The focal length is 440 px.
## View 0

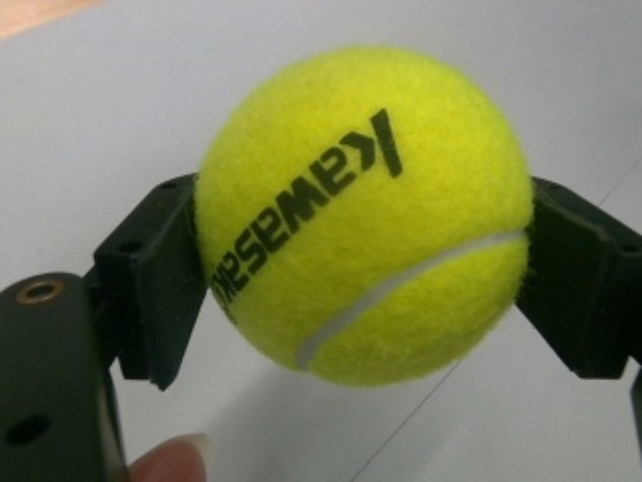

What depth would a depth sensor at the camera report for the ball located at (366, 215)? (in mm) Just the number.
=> 73
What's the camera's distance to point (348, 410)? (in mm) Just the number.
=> 170
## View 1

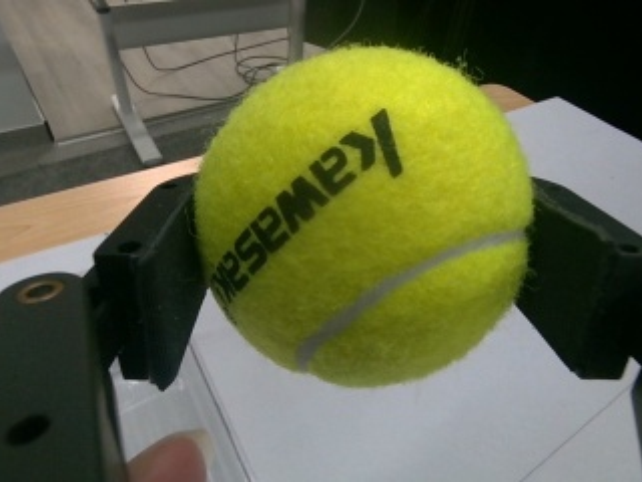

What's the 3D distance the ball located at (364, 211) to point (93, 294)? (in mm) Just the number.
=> 51
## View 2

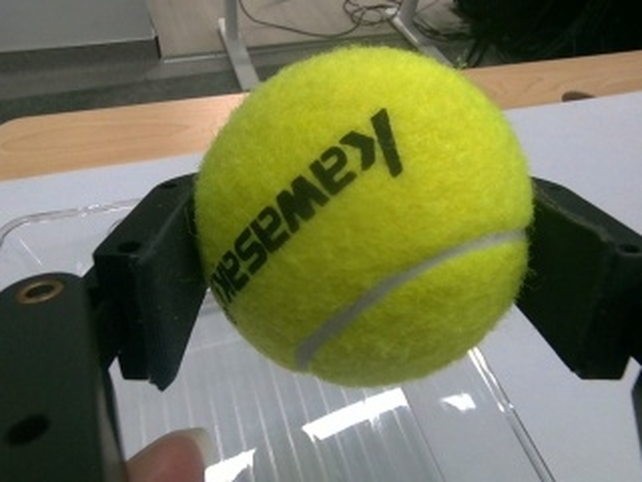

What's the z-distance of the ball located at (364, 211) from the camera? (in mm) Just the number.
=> 73
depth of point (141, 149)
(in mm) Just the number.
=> 345
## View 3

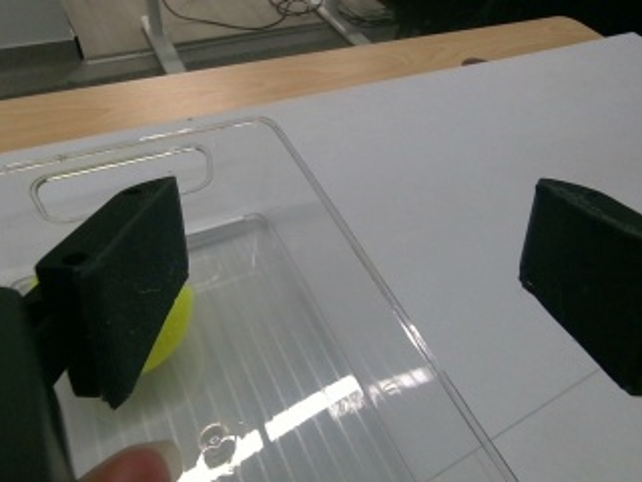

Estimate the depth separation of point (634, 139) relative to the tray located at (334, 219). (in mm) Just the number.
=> 217
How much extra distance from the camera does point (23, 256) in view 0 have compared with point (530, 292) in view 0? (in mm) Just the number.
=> 89
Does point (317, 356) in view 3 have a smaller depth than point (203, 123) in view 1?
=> Yes
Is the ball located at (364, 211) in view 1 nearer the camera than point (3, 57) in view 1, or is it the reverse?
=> ball located at (364, 211) in view 1
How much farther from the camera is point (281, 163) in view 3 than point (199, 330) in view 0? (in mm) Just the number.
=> 61
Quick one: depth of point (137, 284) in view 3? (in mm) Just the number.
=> 81
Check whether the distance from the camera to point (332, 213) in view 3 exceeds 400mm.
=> No
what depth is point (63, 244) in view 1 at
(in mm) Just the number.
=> 366
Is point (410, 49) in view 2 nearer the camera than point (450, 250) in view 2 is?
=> No
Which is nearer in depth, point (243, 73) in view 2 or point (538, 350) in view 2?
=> point (538, 350) in view 2
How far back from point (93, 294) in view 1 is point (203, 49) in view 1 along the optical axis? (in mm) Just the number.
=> 2298
